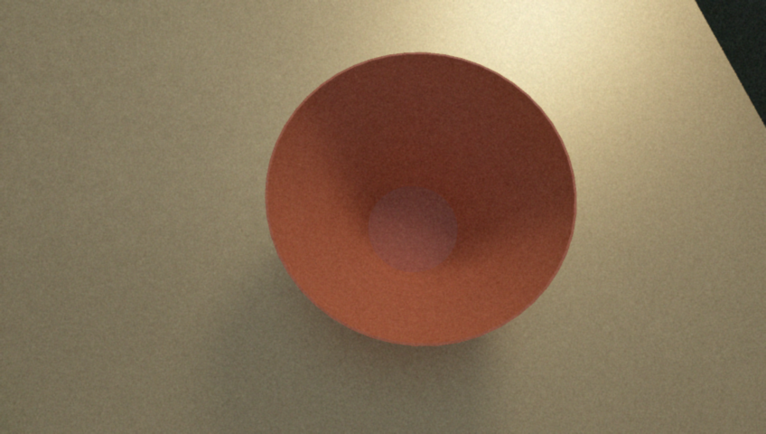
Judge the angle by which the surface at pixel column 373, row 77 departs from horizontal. 67 deg
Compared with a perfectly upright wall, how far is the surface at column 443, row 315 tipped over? 32 deg
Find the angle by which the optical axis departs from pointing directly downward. 17 deg
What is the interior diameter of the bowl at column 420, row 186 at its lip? 150mm
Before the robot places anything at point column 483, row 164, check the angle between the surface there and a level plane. 54 deg
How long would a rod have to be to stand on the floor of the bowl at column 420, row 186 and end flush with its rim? 74mm
